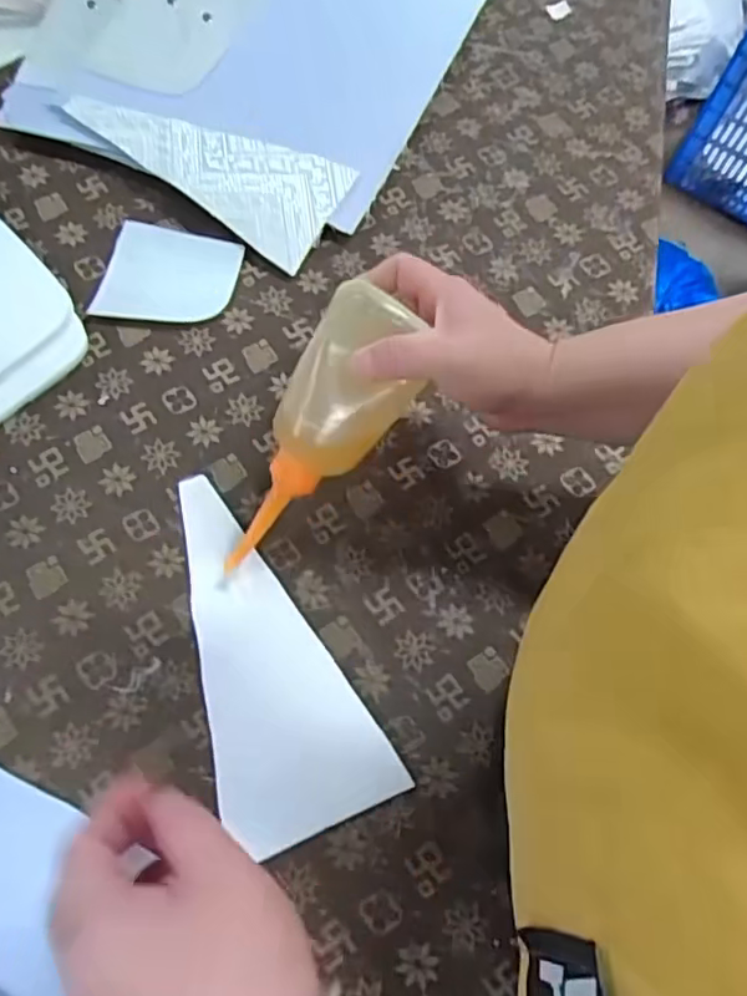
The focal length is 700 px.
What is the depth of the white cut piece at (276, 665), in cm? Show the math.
Endpoints: (181, 482), (391, 799)
True size ≈ 23.2 cm
Size in the image = √((391 − 181)² + (799 − 482)²) = 380 px
Depth = focal length × true size / size in the image = 700 × 23.2 / 380 = 42.7 cm
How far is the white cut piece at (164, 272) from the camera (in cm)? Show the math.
Endpoints: (107, 267), (233, 295)
True size ≈ 9.6 cm
Size in the image = √((233 − 107)² + (295 − 267)²) = 129 px
Depth = focal length × true size / size in the image = 700 × 9.6 / 129 = 52.1 cm
